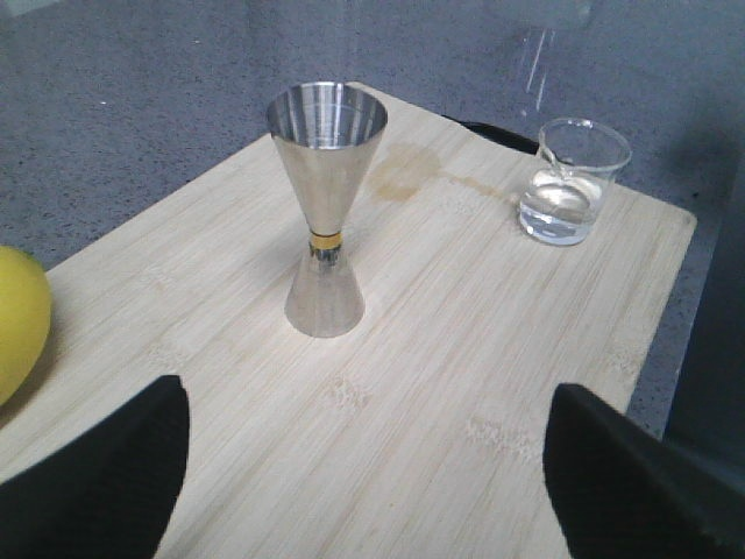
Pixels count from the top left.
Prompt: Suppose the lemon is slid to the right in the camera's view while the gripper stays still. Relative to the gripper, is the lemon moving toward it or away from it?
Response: Toward it

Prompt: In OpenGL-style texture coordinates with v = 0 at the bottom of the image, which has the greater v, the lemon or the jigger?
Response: The jigger

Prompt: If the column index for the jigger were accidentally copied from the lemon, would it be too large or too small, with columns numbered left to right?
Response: Too small

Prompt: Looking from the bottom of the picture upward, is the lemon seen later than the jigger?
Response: No

